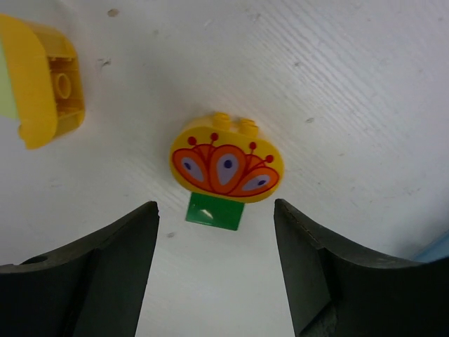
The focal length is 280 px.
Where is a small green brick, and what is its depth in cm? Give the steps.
Location: (214, 209)
Endpoints: (188, 206), (240, 217)
Span in the image = √((240 - 188)² + (217 - 206)²) = 53 px
Actual span ≈ 3.1 cm
Depth = focal length × actual span / span in the image = 280 × 3.1 / 53 = 16.4 cm
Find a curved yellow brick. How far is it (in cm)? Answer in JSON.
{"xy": [42, 80], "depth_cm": 13.1}
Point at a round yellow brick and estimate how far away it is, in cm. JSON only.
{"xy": [226, 163], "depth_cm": 14.9}
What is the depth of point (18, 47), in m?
0.13
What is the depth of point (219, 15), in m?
0.15
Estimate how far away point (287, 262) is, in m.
0.12
